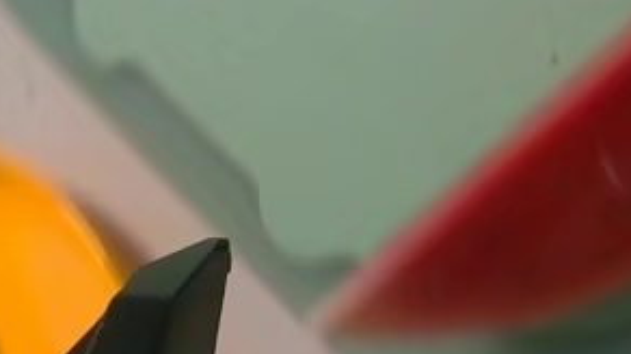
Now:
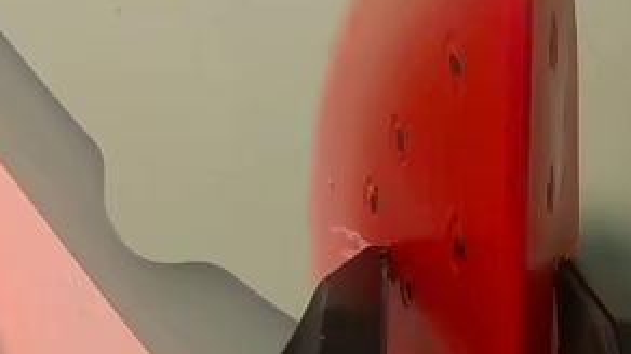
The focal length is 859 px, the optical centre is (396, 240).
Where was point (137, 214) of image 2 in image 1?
[288, 226]
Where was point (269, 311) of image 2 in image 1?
hidden
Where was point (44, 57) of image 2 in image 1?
[200, 108]
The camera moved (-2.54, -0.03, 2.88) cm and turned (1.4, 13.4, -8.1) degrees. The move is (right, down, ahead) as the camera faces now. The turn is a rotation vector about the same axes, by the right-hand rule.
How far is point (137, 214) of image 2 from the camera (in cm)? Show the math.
Same point in image 1: (288, 226)
Lens distortion: small
With the camera's turn undone = (288, 226) rotated by (-1.4, -13.4, 8.1) degrees = (76, 216)
Parallax in x = 76 - 137 = -61 px
Pixels from centre = 76 - 396 = -320 px
Depth = (focal length * move right - pixels from centre * move ahead) / parallax = (859 * (-2.54) - (-320) * 2.88) / (-61) = (-2181.86 - (-921.6)) / (-61) = -1260.26 / (-61) = 20.7 cm
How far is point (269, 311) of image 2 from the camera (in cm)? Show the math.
Same point in image 1: hidden, so can't triangulate
Depth by eye ~ 19.8 cm
